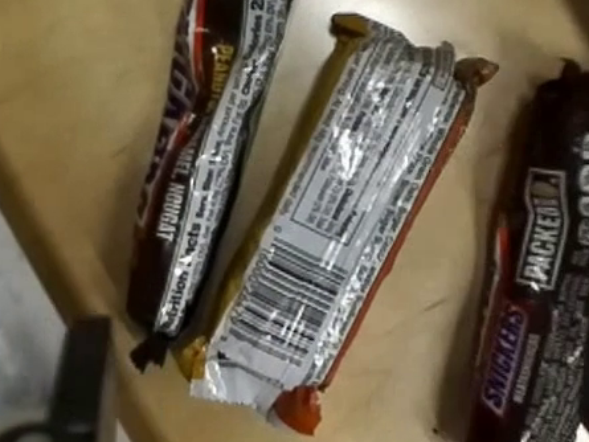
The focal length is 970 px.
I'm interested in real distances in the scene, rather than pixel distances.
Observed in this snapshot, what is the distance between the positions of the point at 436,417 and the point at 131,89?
140 mm

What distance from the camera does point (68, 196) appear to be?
0.983 feet

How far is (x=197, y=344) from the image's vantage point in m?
0.28

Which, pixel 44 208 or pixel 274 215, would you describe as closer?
pixel 274 215

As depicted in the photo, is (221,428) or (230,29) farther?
(221,428)

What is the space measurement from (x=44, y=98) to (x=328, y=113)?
93mm

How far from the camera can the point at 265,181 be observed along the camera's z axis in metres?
0.30

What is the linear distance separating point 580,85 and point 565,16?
27mm

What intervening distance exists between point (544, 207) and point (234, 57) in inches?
3.80

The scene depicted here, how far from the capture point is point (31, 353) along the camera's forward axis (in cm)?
15.6

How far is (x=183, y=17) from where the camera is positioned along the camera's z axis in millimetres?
280

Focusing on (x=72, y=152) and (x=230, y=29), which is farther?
(x=72, y=152)

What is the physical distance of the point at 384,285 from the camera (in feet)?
1.00

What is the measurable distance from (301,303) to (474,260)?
66 millimetres

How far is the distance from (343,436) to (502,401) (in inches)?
2.03

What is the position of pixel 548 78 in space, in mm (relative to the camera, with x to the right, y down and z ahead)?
(74, -42, 301)

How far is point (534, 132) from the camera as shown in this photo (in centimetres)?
29.1

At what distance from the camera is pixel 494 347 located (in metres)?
0.29

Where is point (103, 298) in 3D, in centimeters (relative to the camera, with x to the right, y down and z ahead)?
(-6.1, 2.5, 30.2)

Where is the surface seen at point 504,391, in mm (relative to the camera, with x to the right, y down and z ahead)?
(59, 49, 285)

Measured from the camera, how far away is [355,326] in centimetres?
27.6
